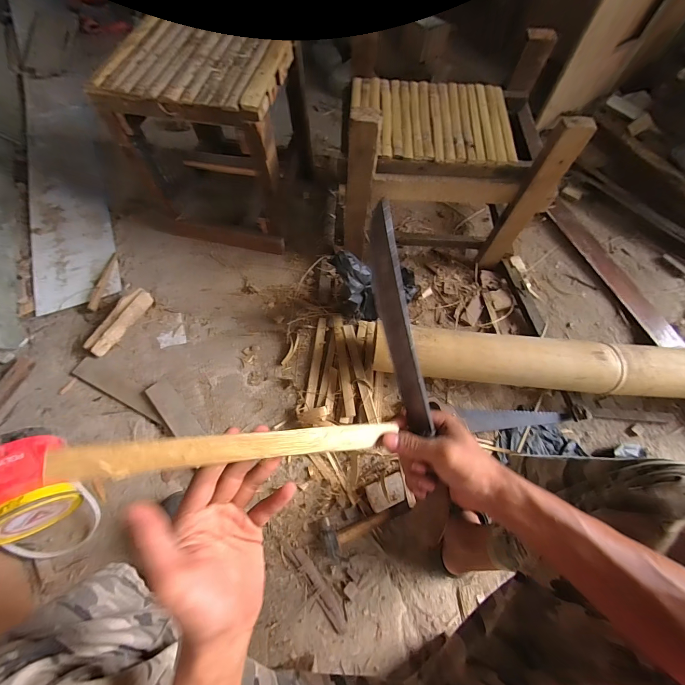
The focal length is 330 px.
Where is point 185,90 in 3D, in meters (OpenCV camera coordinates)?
(-0.321, -0.514, 0.662)

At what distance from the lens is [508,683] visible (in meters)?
0.329

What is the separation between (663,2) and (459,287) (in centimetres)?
117.6

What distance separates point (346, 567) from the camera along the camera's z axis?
0.684 m

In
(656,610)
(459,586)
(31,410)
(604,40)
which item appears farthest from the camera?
(604,40)

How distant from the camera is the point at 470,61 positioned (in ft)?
4.019

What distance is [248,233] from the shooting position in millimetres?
984

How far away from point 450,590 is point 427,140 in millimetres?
968

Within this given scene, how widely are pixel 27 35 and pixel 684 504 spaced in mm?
2488

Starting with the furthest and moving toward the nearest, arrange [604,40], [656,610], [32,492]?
[604,40] → [32,492] → [656,610]

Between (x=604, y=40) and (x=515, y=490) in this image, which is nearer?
(x=515, y=490)

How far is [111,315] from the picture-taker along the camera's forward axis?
0.836 metres

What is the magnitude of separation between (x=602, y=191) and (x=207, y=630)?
1413 mm

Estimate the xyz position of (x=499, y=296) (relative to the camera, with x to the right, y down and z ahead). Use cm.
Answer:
(44.2, -12.9, 91.2)

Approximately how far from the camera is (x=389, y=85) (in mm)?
801

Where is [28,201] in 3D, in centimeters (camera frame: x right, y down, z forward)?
(-101.8, -45.9, 105.6)

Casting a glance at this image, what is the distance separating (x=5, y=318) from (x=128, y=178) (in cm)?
57.6

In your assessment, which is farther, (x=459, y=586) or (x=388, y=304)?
(x=459, y=586)

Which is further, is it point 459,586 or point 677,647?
point 459,586

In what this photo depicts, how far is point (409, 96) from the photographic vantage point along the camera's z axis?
790 millimetres

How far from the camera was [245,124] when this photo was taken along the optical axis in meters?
0.667

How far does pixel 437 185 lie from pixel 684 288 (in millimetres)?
820

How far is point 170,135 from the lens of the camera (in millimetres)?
1250
